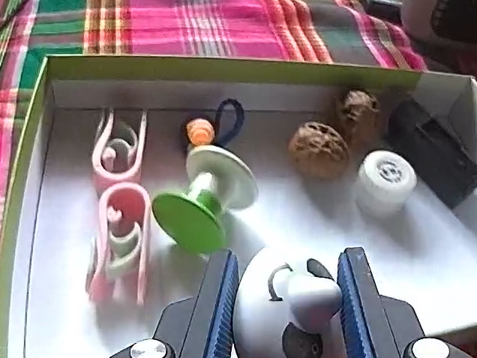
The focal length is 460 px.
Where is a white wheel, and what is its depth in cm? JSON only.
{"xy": [385, 182], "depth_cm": 21.2}
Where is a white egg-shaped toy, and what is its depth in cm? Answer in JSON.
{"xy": [286, 341], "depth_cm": 10.2}
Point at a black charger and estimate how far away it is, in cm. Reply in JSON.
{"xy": [436, 151], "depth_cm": 23.3}
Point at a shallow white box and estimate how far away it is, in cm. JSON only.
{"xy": [28, 160], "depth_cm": 16.9}
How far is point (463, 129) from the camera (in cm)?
27.2
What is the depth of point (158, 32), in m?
0.28
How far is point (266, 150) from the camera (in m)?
0.23
